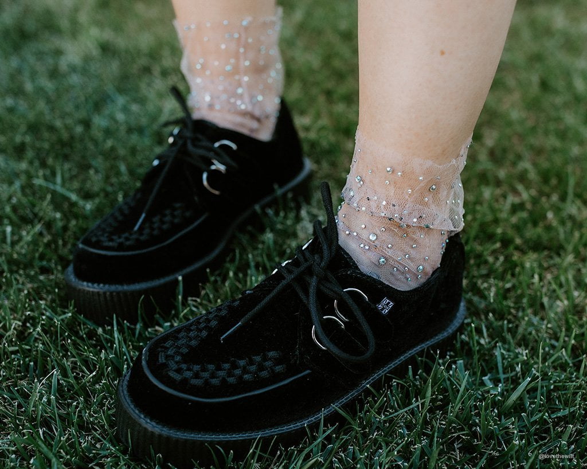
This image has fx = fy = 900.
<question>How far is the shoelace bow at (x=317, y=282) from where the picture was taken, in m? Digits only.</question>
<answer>0.580</answer>
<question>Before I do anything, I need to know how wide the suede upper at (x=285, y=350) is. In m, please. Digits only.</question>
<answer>0.093</answer>
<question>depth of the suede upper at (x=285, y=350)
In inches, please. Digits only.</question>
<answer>22.9</answer>
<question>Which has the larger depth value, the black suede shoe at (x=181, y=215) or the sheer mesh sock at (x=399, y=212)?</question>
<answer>black suede shoe</answer>
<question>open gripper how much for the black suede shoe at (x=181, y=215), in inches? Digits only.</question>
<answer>3.4</answer>
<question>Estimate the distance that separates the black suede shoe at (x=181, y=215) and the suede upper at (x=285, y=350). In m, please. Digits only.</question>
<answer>0.164</answer>
